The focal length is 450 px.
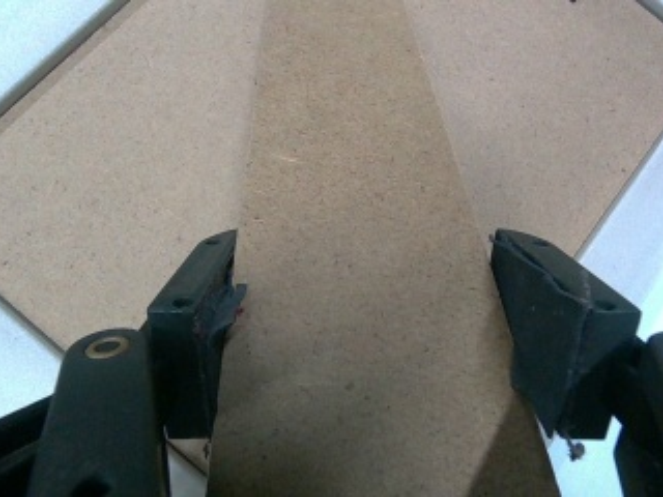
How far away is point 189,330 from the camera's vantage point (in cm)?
7.1

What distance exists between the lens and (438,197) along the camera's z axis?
0.103m

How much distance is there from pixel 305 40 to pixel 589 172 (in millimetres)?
112

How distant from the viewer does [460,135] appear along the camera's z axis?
0.560 ft

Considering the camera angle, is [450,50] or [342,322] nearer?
[342,322]

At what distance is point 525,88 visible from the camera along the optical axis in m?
0.177

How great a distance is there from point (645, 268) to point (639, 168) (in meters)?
0.039

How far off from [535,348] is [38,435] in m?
0.080

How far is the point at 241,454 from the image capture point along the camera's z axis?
76mm

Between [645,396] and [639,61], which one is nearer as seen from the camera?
[645,396]

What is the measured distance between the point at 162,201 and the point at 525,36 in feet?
0.519

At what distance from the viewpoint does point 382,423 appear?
0.260 feet

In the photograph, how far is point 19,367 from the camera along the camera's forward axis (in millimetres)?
123

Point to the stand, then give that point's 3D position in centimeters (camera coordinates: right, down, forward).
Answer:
(357, 187), at (0.6, -1.4, 10.4)

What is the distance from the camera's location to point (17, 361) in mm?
124

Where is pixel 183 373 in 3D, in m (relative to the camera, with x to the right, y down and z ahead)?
(-0.024, 0.020, 0.073)

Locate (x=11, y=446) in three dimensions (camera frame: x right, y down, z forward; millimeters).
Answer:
(-44, 27, 61)

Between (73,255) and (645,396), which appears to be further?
(73,255)
